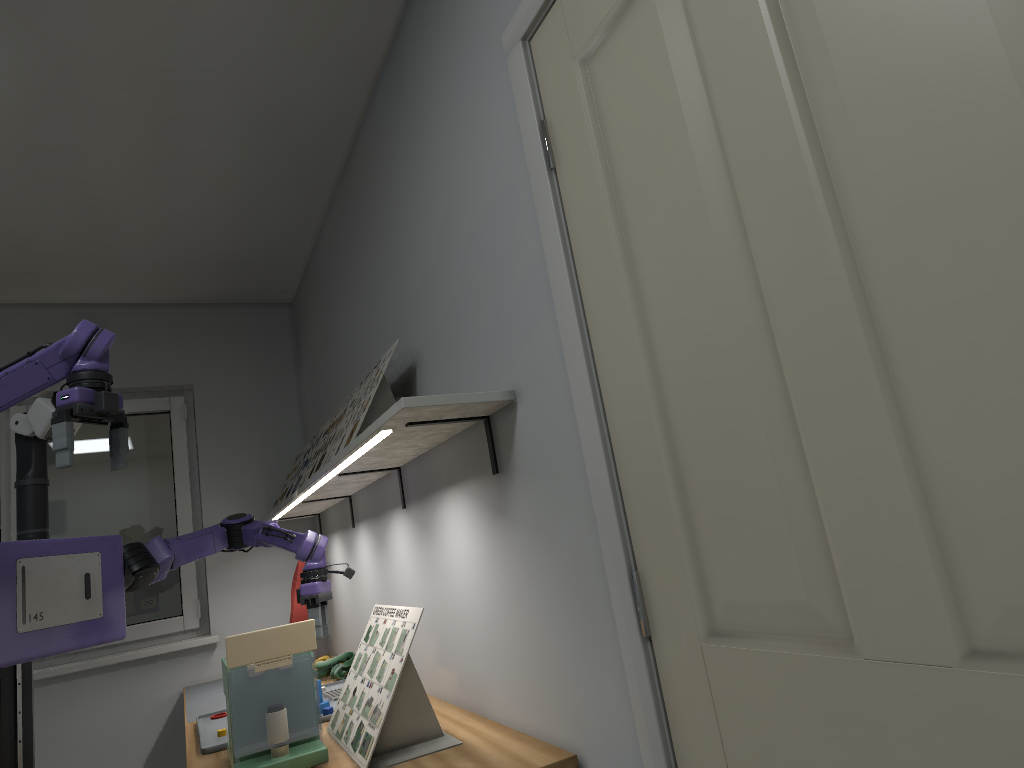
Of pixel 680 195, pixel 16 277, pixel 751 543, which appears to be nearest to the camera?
pixel 751 543

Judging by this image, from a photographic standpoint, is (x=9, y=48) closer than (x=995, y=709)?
No

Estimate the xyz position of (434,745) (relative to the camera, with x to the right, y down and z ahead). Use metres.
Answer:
(-0.152, 0.711, 1.341)

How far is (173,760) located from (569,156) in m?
2.90

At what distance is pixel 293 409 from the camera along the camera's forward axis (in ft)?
10.89

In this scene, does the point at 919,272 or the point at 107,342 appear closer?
the point at 919,272

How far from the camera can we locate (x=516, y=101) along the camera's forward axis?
119.8cm

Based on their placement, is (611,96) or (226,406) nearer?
(611,96)

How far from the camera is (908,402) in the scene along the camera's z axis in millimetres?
623

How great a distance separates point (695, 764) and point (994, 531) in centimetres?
53.2

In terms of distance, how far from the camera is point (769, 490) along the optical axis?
2.508 ft

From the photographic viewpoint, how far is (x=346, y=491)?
2.38m

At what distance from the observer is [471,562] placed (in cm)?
153.5

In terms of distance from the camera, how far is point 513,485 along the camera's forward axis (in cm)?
132.4

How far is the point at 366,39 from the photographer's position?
1800mm

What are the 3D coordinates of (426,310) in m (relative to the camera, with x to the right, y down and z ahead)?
(-0.214, -0.184, 1.705)

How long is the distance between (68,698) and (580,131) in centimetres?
292.4

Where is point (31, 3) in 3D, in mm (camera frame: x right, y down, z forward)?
(-1074, -851, 1523)

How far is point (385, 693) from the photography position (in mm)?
1337

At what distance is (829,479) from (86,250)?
2.80 m

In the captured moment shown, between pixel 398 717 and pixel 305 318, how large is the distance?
2.16 m

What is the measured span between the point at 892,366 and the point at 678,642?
475 millimetres

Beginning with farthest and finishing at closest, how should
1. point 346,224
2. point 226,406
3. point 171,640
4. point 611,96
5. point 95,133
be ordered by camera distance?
1. point 226,406
2. point 171,640
3. point 346,224
4. point 95,133
5. point 611,96
